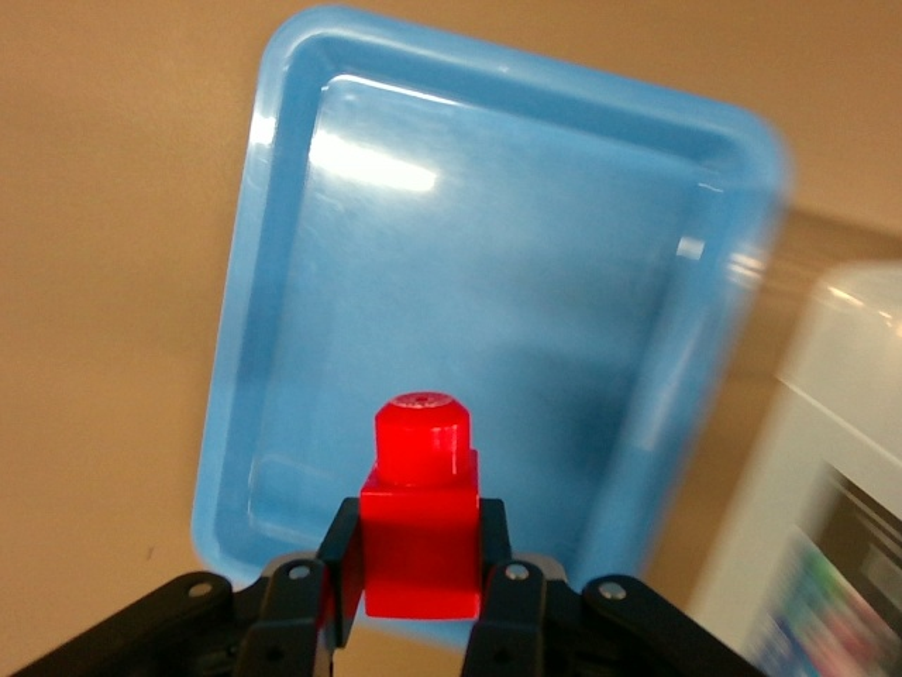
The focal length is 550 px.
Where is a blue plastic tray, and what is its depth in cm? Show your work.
Position in the image: (282, 184)
Edges: (225, 285), (722, 362)
Size in the image = √((722 - 225)² + (362 - 285)²) = 503 px
Real size ≈ 27.2 cm
Distance = focal length × real size / size in the image = 550 × 27.2 / 503 = 29.7 cm
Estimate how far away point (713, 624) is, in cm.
30.6
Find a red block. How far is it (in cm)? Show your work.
Position in the image: (420, 531)
Edges: (360, 508), (479, 505)
Size in the image = √((479 - 360)² + (508 - 505)²) = 119 px
Real size ≈ 3.0 cm
Distance = focal length × real size / size in the image = 550 × 3.0 / 119 = 13.9 cm
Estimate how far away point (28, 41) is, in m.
0.299
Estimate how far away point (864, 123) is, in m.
0.278
